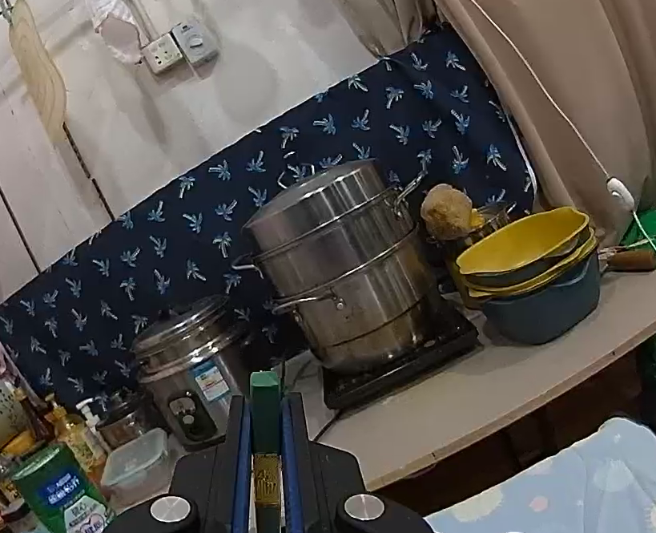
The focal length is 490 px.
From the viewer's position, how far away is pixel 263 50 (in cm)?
119.5

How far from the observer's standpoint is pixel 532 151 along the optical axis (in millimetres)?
1002

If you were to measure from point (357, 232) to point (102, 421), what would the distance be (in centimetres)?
78.3

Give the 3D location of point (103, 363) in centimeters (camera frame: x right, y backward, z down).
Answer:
(-59.1, -120.6, 25.6)

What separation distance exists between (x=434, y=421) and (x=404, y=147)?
26.32 inches

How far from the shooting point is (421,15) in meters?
1.077

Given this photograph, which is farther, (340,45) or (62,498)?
(340,45)

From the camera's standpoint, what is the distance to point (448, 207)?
0.905 metres

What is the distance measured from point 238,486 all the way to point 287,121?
108.8 centimetres

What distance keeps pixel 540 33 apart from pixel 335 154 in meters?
0.549

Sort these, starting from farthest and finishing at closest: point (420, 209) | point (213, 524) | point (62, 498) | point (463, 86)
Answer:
point (463, 86) → point (420, 209) → point (62, 498) → point (213, 524)

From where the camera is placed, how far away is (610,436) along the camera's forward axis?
0.481m

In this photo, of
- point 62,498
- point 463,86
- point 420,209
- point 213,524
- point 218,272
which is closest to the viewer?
point 213,524

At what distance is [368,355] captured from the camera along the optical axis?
0.822 metres

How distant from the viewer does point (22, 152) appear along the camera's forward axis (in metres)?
1.195

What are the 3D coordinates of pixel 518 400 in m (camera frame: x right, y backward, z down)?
(0.257, -0.612, 0.173)

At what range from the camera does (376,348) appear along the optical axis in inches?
32.11

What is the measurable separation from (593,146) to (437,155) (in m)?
0.365

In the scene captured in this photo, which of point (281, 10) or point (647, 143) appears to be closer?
point (647, 143)

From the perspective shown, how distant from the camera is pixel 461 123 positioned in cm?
103.5

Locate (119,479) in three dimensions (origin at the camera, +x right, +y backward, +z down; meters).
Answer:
(-0.376, -0.797, 0.393)

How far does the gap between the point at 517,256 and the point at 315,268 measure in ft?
1.139

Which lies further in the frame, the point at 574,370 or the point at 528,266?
the point at 528,266
